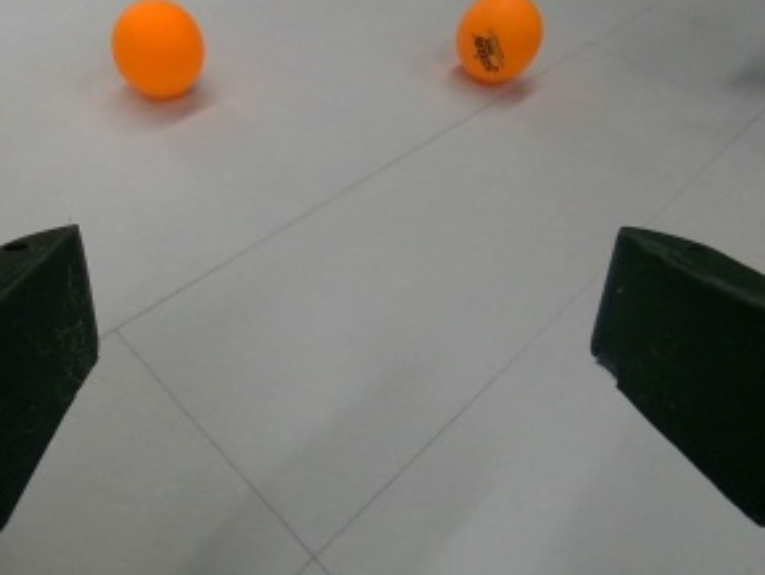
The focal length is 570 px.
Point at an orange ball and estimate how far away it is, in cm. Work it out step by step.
Position in the image: (499, 32)
Edge pixels: (457, 38), (542, 38)
Span in the image = 542 - 457 = 85 px
Actual span ≈ 3.8 cm
Distance from the camera = focal length * actual span / span in the image = 570 * 3.8 / 85 = 25.5 cm
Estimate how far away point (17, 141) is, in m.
0.23
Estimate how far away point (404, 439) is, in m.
0.16
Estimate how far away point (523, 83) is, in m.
0.29
